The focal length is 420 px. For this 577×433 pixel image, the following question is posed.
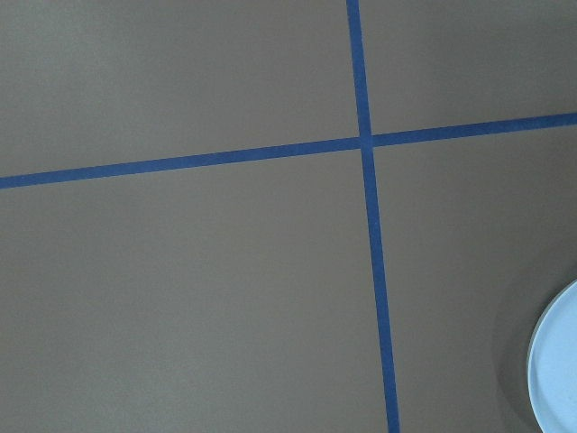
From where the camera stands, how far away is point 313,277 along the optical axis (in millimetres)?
354

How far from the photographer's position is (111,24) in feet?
1.18

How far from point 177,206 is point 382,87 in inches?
7.84

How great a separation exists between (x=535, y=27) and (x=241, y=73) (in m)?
0.24

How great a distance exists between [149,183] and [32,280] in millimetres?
138

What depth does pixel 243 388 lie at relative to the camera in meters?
0.36

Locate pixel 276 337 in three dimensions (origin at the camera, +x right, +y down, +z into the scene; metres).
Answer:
(-0.011, 0.102, 0.358)

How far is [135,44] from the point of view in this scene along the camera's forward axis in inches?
14.10

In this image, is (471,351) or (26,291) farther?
(26,291)

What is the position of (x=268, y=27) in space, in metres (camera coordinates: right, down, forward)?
(-0.017, -0.160, 0.350)

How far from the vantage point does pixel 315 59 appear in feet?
1.14

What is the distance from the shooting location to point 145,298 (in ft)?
1.20

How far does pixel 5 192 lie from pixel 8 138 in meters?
0.05

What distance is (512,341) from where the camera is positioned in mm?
344

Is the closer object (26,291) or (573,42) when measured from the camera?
(573,42)

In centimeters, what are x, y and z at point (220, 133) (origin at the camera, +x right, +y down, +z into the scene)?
(-5.8, -7.2, 35.6)

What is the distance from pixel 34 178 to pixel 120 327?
15.2 cm

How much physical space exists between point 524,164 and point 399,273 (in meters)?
0.13

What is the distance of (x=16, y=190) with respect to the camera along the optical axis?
0.37 metres

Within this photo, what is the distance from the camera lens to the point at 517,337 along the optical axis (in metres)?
0.34

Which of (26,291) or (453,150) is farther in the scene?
(26,291)
